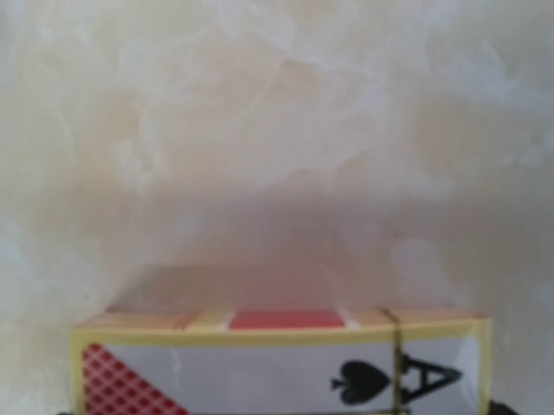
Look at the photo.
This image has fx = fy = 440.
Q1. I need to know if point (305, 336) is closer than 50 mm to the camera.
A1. No

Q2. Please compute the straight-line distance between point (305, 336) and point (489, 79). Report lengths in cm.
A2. Around 8.3 cm

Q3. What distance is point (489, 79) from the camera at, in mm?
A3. Around 110 mm

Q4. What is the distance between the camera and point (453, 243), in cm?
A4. Around 10.6 cm

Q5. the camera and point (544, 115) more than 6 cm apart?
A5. Yes

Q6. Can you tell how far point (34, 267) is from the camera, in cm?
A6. Around 10.8 cm

